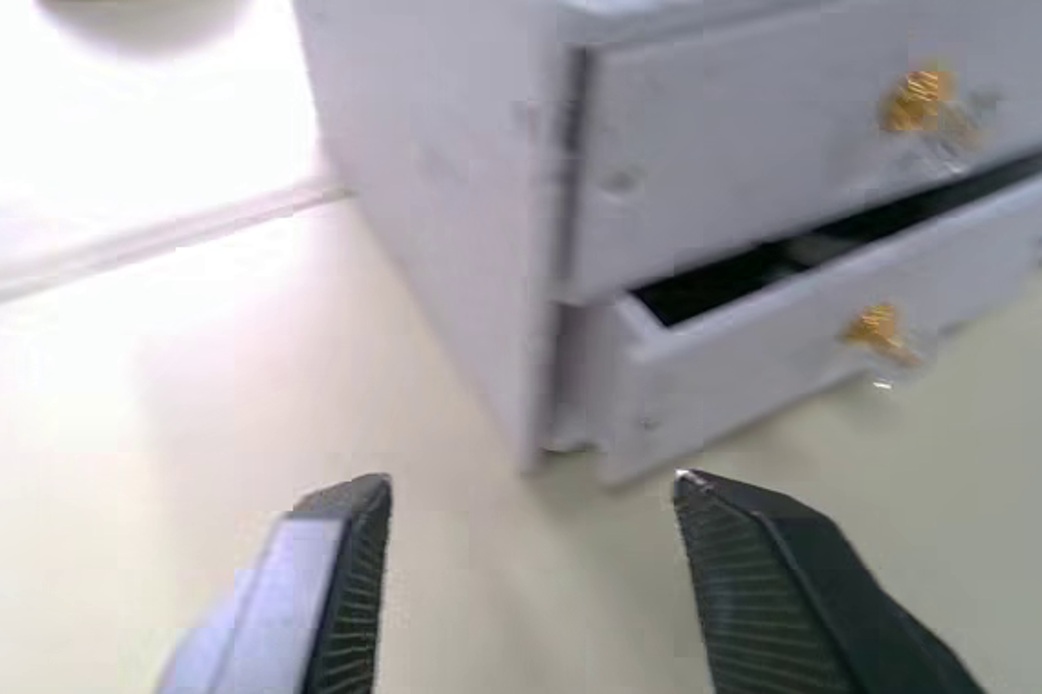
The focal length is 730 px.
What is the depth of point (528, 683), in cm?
14.9
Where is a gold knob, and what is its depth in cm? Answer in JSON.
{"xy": [878, 326], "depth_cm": 17.4}
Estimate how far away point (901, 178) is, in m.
0.15
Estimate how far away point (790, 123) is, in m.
0.12
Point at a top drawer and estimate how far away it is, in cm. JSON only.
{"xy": [731, 138], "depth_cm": 12.1}
